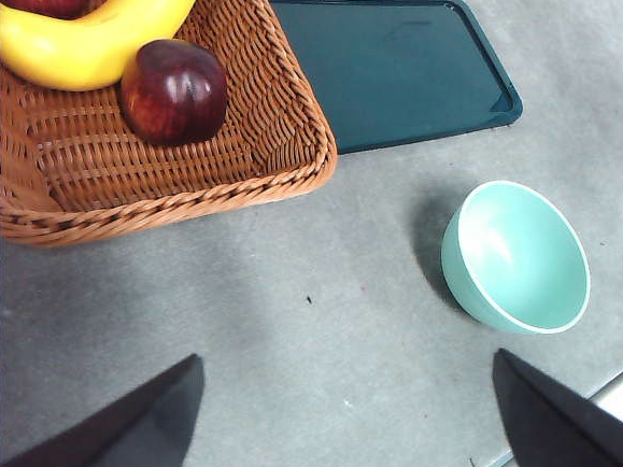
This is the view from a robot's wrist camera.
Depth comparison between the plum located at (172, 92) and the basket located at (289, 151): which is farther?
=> The basket.
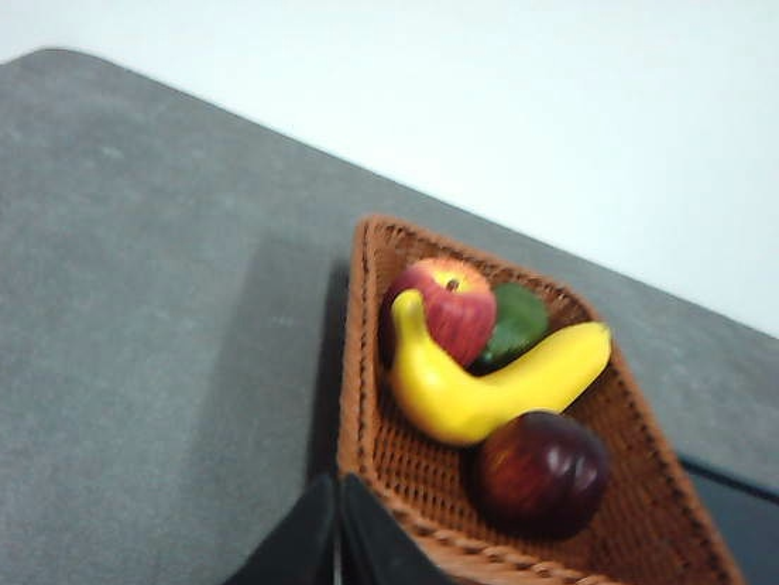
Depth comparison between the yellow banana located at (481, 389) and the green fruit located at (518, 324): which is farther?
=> The green fruit.
